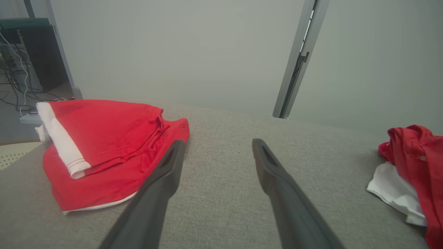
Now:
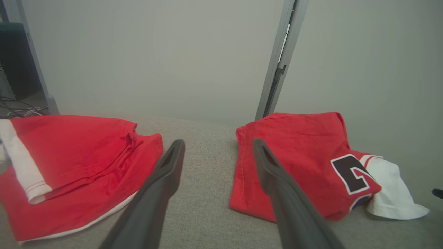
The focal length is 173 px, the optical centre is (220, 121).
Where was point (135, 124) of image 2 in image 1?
[161, 110]
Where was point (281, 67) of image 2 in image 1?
[303, 54]
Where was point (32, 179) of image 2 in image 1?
[73, 156]
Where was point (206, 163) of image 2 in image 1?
[230, 148]
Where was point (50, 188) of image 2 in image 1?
[89, 165]
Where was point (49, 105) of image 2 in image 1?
[75, 95]
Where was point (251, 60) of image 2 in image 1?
[271, 48]
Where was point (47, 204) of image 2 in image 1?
[87, 179]
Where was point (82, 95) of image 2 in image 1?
[106, 86]
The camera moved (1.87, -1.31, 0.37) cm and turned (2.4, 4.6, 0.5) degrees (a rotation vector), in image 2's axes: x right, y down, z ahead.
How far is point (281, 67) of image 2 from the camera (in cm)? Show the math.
Match in image 1: (303, 54)
Lens distortion: small
With the camera's turn undone = (303, 54) rotated by (-2.4, -4.6, -0.5) degrees = (285, 64)
Disparity in x = 285 - 281 = 4 px, too small to triangulate
Estimated depth ≈ 62.7 cm
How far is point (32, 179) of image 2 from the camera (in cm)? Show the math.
Match in image 1: (73, 156)
Lens distortion: too large to triangulate
Estimated depth ≈ 18.2 cm
